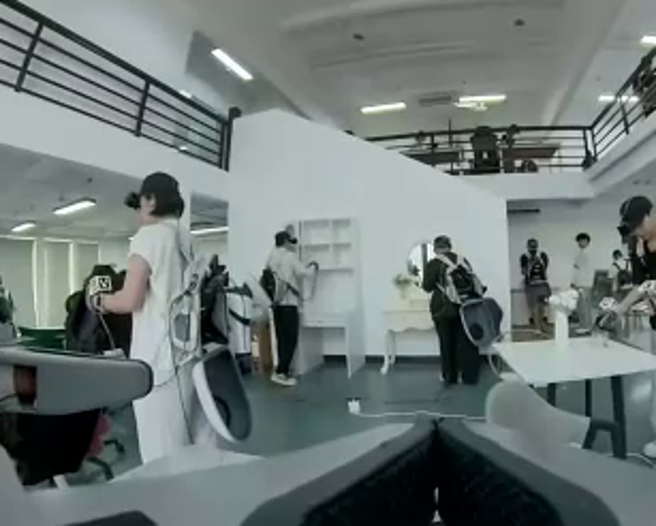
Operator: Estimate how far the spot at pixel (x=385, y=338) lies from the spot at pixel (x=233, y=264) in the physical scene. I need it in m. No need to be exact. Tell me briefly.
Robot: Approximately 2.5 m.
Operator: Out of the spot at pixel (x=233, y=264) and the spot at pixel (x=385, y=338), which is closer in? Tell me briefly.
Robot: The spot at pixel (x=385, y=338) is closest.
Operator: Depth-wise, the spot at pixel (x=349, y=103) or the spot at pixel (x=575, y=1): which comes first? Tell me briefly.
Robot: The spot at pixel (x=575, y=1) is in front.
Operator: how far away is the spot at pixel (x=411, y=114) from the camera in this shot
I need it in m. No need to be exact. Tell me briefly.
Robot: I'd say 8.1 m.
